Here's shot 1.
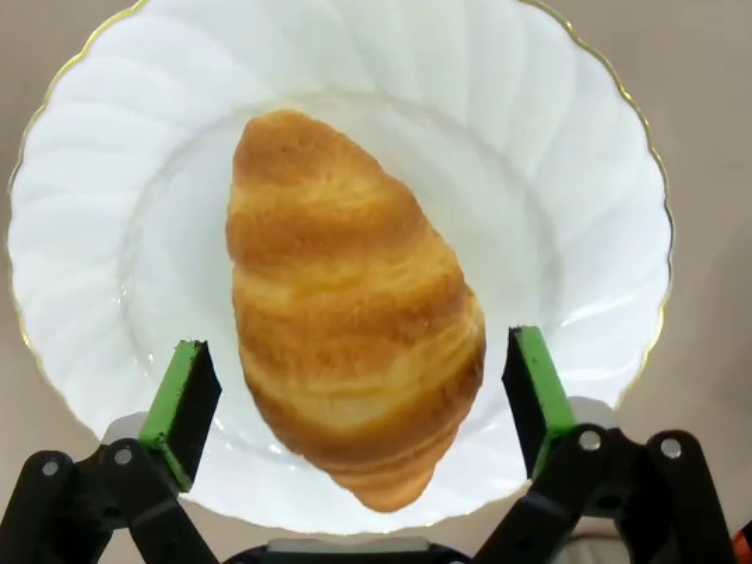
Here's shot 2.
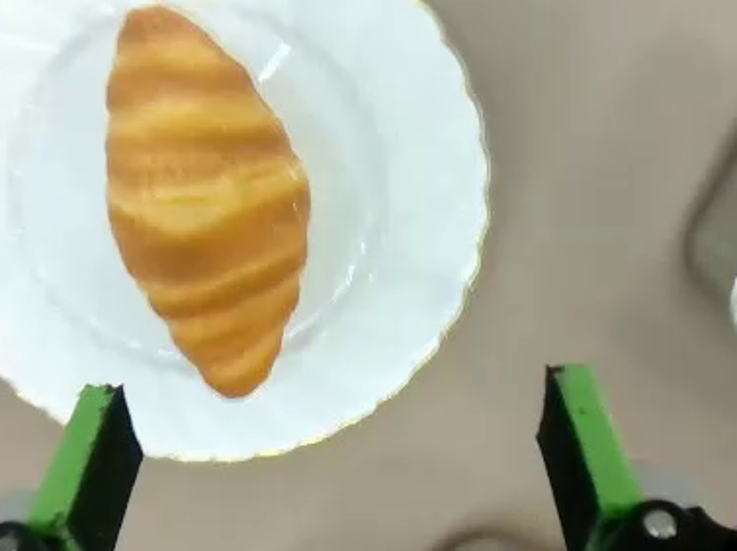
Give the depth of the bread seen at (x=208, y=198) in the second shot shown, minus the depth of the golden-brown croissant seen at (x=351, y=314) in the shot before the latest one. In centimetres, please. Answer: 10.8
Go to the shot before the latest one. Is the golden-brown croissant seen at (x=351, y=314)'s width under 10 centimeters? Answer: Yep.
